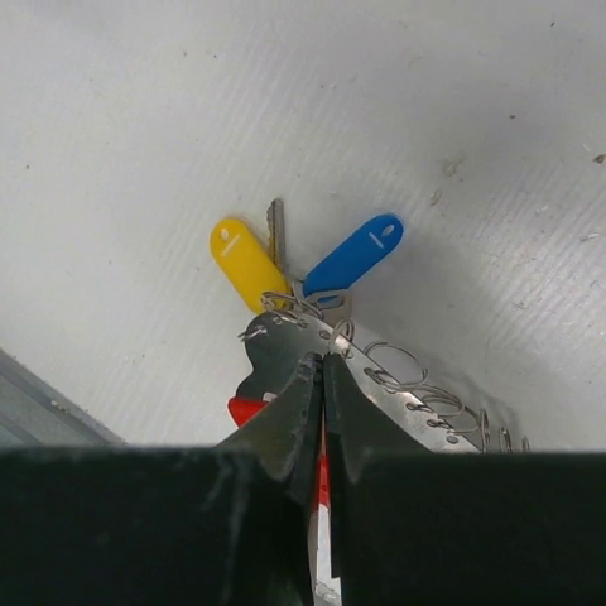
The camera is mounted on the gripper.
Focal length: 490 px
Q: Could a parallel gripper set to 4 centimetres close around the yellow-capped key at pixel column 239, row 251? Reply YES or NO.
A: YES.
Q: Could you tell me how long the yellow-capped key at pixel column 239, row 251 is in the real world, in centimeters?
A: 3.7 centimetres.
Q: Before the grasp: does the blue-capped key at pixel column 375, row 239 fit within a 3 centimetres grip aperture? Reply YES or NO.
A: YES.
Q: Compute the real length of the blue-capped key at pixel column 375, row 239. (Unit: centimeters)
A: 4.7 centimetres.
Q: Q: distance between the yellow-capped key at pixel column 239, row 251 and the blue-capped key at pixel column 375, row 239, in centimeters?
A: 6.1 centimetres.
